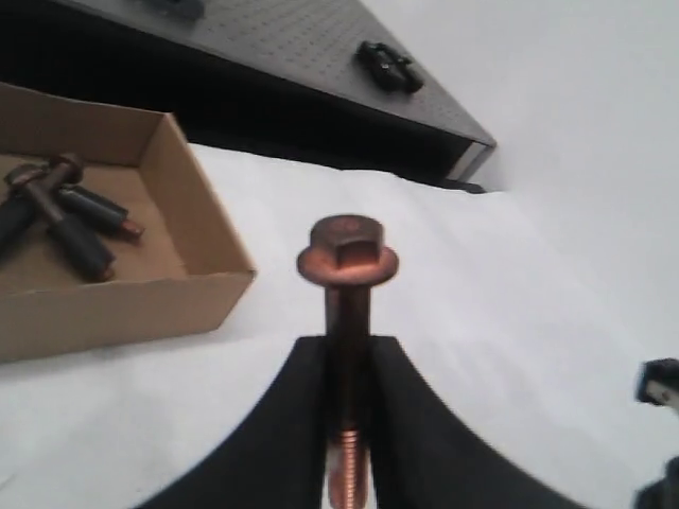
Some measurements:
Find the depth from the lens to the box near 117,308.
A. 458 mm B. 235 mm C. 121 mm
B. 235 mm

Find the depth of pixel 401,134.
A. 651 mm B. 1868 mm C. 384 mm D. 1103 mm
A. 651 mm

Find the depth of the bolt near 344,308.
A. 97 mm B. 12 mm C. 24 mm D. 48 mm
A. 97 mm

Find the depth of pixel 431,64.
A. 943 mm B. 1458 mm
A. 943 mm

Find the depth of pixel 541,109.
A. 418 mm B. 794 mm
B. 794 mm

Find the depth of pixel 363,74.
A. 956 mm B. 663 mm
B. 663 mm

